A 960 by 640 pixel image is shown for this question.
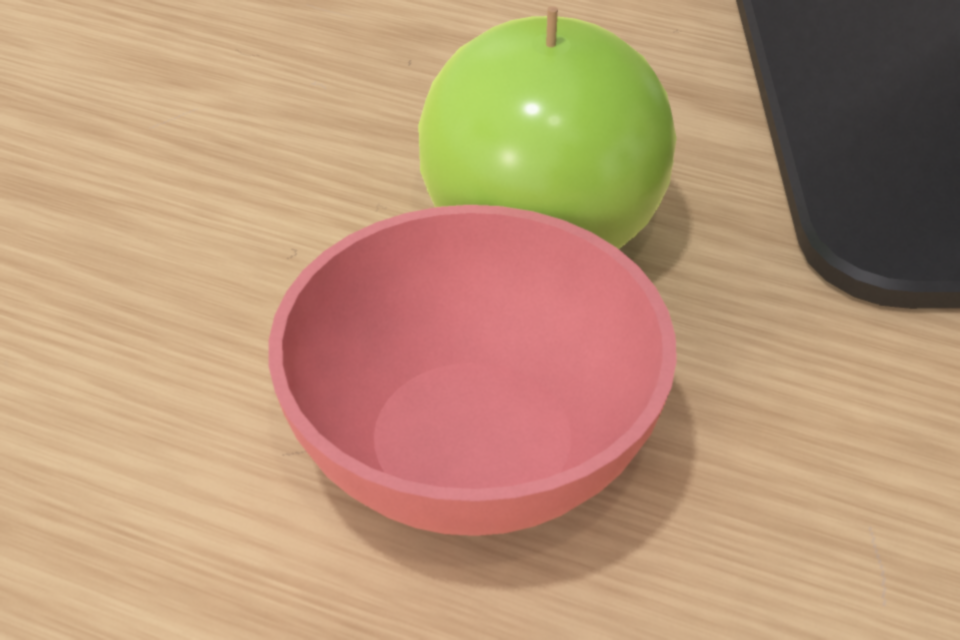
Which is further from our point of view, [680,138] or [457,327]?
[680,138]

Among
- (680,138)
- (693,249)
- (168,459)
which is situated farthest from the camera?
(680,138)

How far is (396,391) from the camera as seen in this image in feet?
1.131

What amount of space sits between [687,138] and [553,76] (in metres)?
0.092

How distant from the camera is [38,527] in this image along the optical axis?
0.321 meters

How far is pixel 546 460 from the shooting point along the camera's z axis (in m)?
0.330

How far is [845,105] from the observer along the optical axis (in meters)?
0.417

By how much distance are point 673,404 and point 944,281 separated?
8.0 centimetres

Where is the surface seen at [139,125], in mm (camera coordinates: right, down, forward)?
(-102, -58, 425)

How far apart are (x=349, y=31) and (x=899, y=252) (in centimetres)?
19.2

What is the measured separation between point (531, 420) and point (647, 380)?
0.112ft

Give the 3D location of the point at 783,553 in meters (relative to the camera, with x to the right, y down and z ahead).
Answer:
(0.068, 0.052, 0.317)

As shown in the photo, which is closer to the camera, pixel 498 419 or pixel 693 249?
pixel 498 419

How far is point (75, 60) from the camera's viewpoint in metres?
0.448

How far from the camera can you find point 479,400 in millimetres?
343

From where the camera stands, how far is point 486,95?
34.2 cm

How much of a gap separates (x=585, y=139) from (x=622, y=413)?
2.61 inches

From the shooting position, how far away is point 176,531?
32.0 cm

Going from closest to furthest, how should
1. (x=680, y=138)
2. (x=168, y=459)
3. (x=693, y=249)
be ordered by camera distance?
(x=168, y=459)
(x=693, y=249)
(x=680, y=138)

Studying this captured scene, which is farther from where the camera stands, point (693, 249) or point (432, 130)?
point (693, 249)

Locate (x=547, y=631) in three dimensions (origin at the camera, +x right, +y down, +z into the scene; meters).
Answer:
(0.014, 0.066, 0.302)

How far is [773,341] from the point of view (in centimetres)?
36.3
